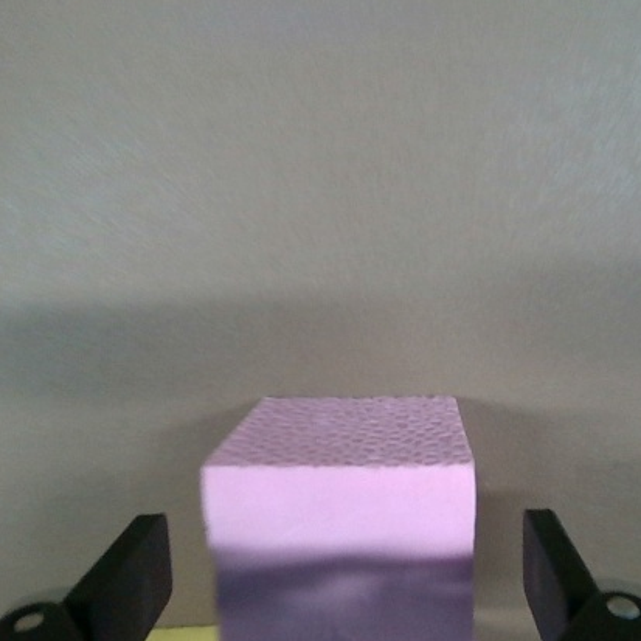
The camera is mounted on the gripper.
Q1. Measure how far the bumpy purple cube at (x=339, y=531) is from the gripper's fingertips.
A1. Roughly 39 millimeters.

